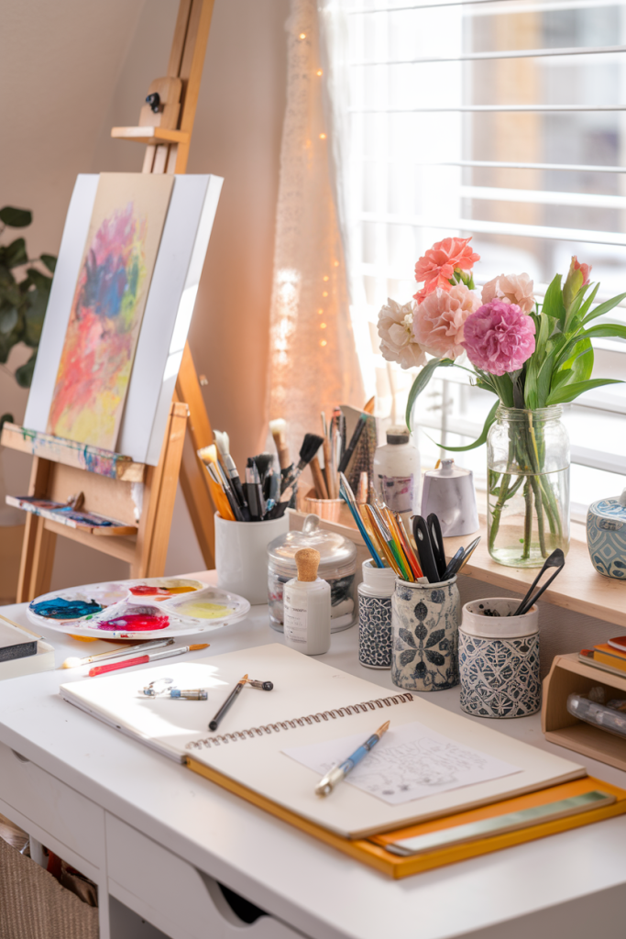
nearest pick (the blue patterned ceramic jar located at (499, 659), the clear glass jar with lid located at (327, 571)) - the blue patterned ceramic jar
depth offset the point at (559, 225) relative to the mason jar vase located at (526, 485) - 0.28 meters
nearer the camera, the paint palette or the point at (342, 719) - the point at (342, 719)
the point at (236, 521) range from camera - 1.59 meters
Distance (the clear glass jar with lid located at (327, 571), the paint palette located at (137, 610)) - 0.20 meters
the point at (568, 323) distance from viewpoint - 1.38 meters
